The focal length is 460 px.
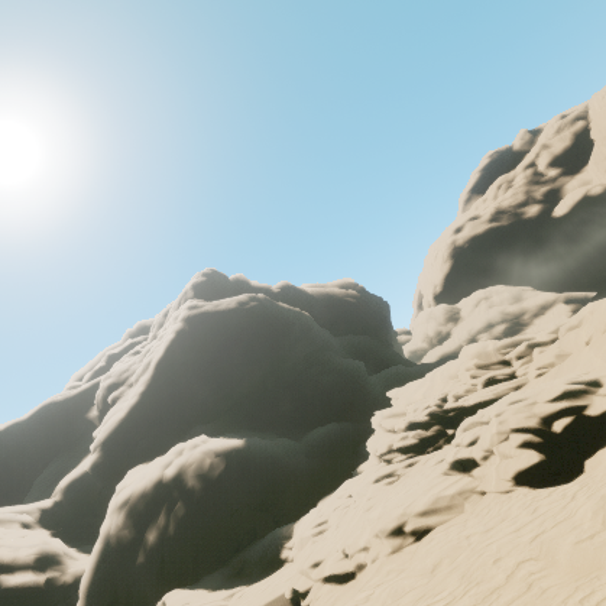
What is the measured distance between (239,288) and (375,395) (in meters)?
31.0

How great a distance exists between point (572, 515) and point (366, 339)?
162ft

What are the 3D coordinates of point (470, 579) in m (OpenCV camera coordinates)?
(2.51, 4.22, 7.06)

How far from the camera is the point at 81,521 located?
31.4 metres

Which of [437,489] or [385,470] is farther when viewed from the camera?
[385,470]

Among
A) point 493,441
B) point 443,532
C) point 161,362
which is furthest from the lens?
point 161,362

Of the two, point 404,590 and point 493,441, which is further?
point 493,441

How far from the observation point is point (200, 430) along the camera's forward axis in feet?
112

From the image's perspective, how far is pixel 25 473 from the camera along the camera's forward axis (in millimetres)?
45948

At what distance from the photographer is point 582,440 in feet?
40.6

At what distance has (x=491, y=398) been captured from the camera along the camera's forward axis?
17949 millimetres

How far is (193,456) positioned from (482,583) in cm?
2160

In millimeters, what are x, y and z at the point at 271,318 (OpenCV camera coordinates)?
(-3186, 1752, 43962)

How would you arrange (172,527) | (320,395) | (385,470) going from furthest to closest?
1. (320,395)
2. (172,527)
3. (385,470)

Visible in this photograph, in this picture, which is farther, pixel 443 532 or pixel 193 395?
pixel 193 395

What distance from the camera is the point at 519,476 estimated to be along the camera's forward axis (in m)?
11.9

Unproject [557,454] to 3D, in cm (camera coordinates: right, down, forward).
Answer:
(646, 395, 1211)

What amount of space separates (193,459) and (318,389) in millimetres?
14338

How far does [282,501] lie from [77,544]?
49.5 ft

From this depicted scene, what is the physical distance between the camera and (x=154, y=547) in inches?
866

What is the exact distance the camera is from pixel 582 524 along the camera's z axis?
694 cm

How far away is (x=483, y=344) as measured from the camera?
22021mm

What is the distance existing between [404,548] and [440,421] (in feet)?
27.3
